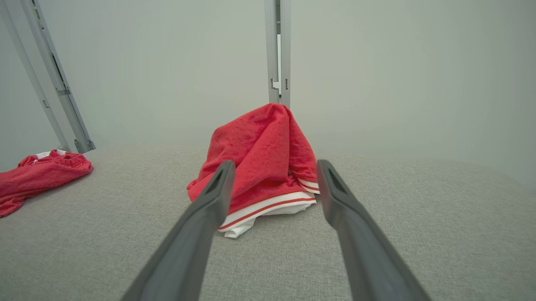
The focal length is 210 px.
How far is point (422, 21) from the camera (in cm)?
56.9
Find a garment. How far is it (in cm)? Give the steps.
Location: (261, 141)
Opposite edges: (227, 123), (270, 214)
Apparent span = sqrt((270 - 227)**2 + (214 - 123)**2) = 101 px
Actual span ~ 13.3 cm
Distance from the camera = focal length * actual span / apparent span = 210 * 13.3 / 101 = 27.7 cm
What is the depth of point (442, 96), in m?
0.636
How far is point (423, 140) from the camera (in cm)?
70.4
